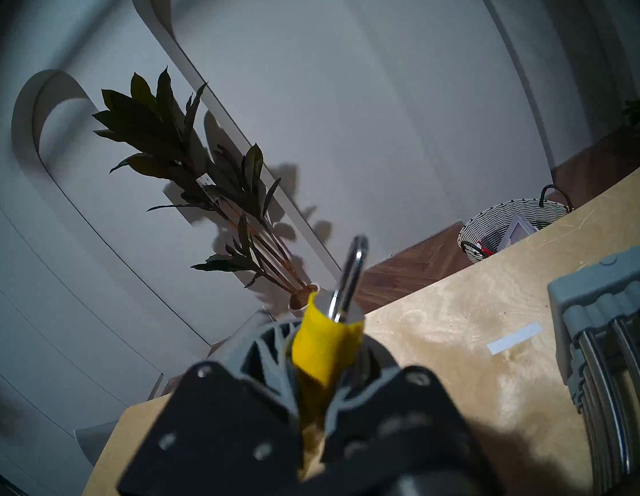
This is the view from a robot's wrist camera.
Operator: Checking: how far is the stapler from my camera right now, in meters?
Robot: not visible
Operator: For my depth test, please say which of point (329, 278) and point (245, 80) is the farther object.
Robot: point (329, 278)
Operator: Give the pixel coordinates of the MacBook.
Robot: MacBook not found
Operator: What's the z-distance of point (91, 462) from the camera, in meters?
Robot: about 1.26 m
Operator: In terms of distance from the camera, does point (70, 414) exceed the wicker basket?
Robot: yep
